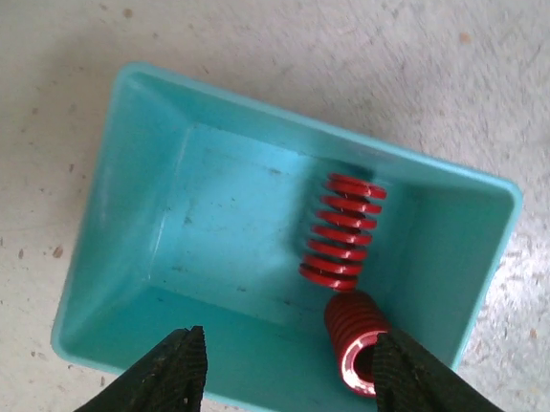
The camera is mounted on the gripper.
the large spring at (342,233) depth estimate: 6.5 in
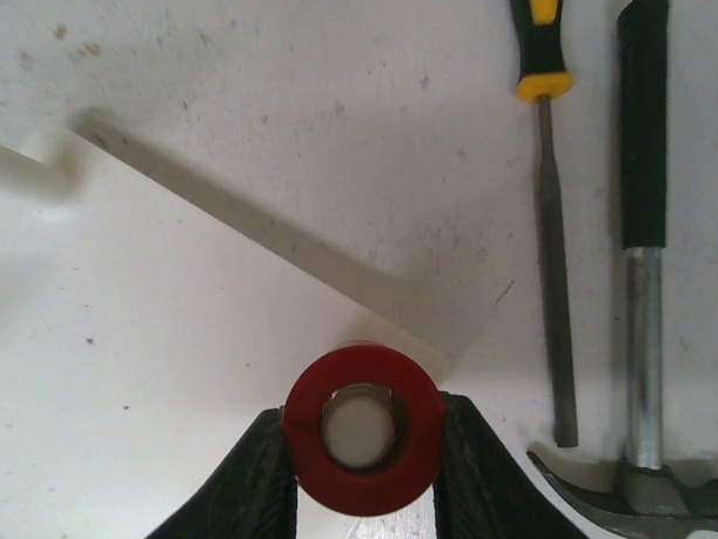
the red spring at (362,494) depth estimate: 3.3 in
